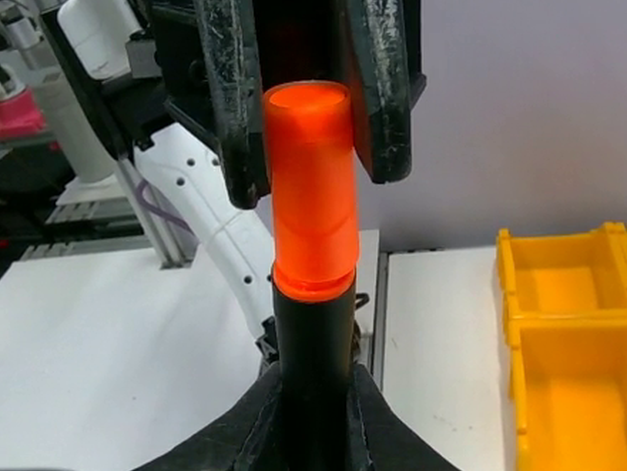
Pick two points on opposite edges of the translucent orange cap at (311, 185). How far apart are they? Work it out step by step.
Real span ≈ 3.8 cm
Edges: (306, 82), (318, 300)
Span in the image = √((318 − 306)² + (300 − 82)²) = 218 px
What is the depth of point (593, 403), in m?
0.541
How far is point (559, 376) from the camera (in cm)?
56.2
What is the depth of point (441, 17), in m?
0.584
